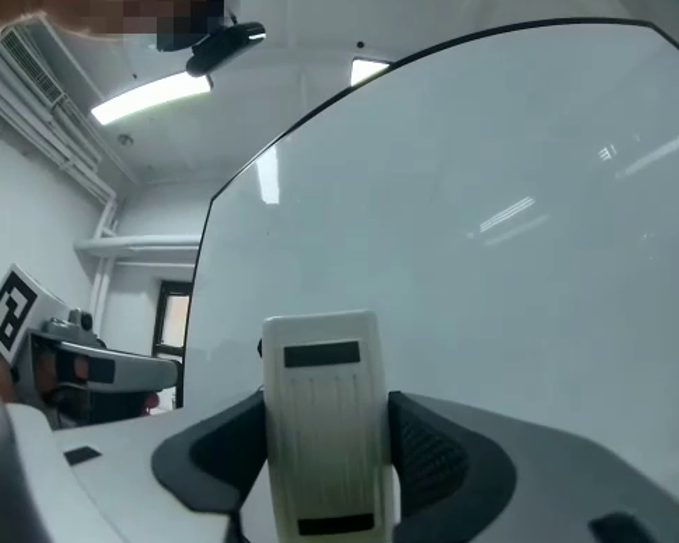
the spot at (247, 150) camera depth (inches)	88.6
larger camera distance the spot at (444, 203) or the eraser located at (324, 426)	spot at (444, 203)
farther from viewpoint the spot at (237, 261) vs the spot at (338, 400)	spot at (237, 261)
